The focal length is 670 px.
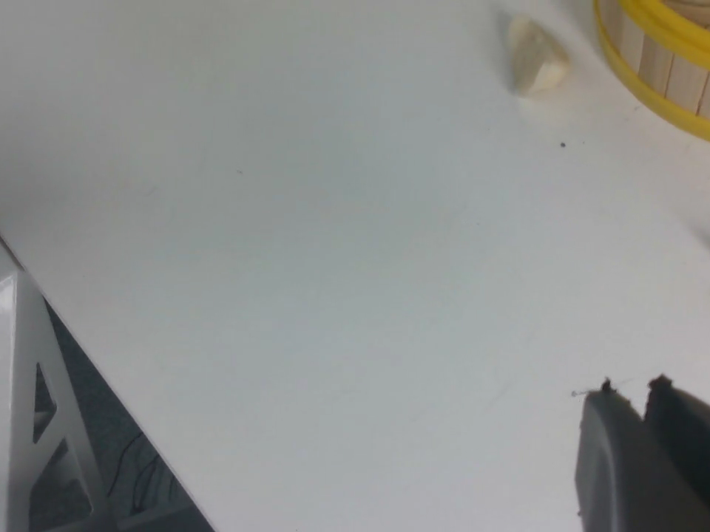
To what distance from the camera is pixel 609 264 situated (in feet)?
1.128

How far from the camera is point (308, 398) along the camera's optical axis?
366 mm

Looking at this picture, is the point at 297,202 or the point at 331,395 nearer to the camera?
the point at 331,395

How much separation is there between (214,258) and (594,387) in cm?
23.4

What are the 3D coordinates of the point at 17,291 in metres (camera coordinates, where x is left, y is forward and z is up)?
(0.238, 0.481, -0.018)

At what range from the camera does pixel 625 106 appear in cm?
37.4

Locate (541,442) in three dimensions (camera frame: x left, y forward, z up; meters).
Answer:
(-0.090, 0.322, -0.085)

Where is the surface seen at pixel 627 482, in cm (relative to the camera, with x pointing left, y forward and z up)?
(-3.4, 8.3, -2.7)

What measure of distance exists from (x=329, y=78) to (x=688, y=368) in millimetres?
276

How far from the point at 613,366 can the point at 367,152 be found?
0.624ft

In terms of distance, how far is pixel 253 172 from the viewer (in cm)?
43.4

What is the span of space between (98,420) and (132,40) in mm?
299

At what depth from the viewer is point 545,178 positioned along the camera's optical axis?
0.372 meters

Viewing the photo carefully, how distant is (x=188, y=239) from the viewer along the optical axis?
43.1 cm

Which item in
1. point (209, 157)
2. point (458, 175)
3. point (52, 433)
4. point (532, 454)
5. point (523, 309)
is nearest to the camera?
point (532, 454)

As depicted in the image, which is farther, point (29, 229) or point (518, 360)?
point (29, 229)

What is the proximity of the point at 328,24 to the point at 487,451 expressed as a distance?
300mm

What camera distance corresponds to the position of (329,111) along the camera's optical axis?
17.08 inches

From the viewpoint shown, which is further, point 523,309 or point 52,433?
point 52,433

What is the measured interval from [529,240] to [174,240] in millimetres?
222

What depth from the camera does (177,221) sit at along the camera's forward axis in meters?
0.439

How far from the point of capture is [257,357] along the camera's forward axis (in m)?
0.385

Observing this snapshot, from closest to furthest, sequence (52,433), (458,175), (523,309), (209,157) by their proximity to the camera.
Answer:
(523,309) → (458,175) → (209,157) → (52,433)
